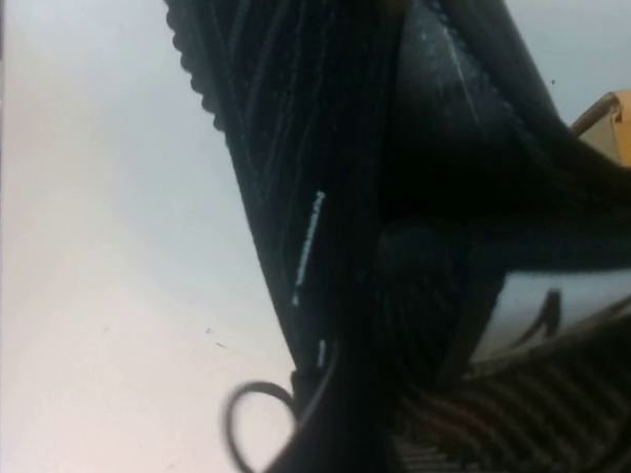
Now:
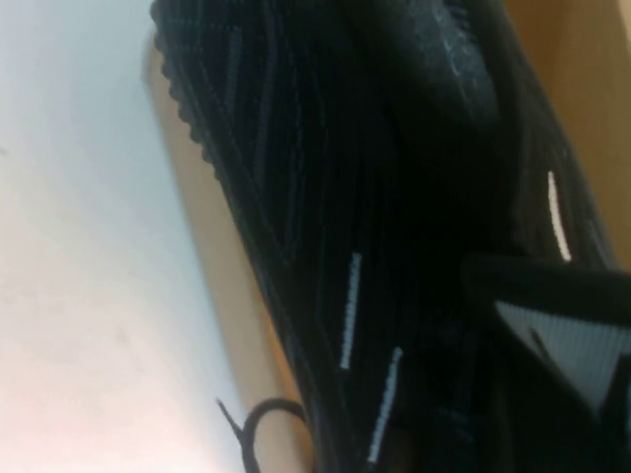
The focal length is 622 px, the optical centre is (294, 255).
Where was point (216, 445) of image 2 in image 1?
out of view
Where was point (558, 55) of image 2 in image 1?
out of view
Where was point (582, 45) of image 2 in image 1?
out of view
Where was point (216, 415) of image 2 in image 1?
out of view
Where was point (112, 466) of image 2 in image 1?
out of view
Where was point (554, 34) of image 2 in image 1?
out of view
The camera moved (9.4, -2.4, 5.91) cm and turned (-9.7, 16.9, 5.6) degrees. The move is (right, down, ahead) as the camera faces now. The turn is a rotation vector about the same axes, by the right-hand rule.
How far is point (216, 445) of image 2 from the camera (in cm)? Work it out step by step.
Same point in image 1: out of view, so can't triangulate
Estimated depth ≈ 35.6 cm
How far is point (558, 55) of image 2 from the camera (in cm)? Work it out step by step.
Same point in image 1: out of view, so can't triangulate
Estimated depth ≈ 34.8 cm
